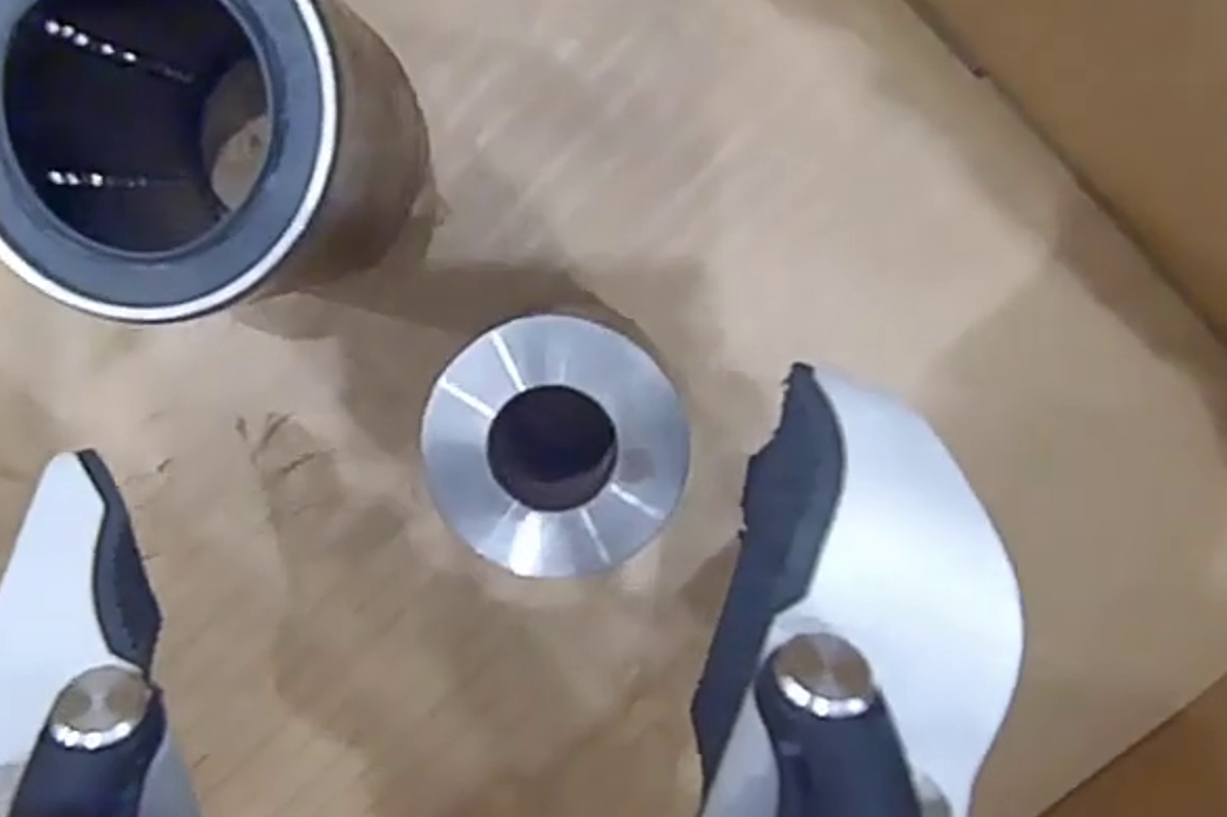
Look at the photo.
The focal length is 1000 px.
the small steel flanged sleeve measured width: 39 millimeters
the small steel flanged sleeve distance to camera: 150 millimeters
